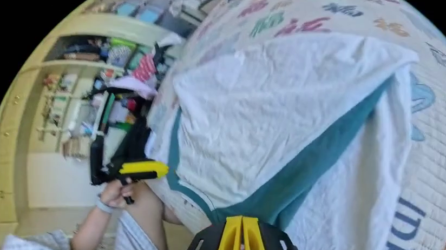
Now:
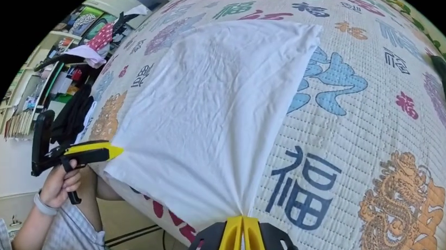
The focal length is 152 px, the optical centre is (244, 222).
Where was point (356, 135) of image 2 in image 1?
[439, 165]
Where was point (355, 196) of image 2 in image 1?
[438, 244]
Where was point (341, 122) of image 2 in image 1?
[422, 150]
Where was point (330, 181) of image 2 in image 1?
[414, 228]
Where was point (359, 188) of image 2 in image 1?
[442, 233]
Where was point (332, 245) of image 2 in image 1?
out of view
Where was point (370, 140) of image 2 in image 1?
out of view
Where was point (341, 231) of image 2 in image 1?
out of view
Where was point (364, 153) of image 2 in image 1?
out of view
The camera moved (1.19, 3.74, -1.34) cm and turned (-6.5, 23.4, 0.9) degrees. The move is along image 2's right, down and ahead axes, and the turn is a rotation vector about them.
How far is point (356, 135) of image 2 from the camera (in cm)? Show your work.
Same point in image 1: (439, 165)
Lens distortion: too large to triangulate
Depth: about 14.0 cm
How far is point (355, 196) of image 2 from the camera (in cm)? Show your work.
Same point in image 1: (438, 244)
Lens distortion: too large to triangulate
Depth: about 15.2 cm
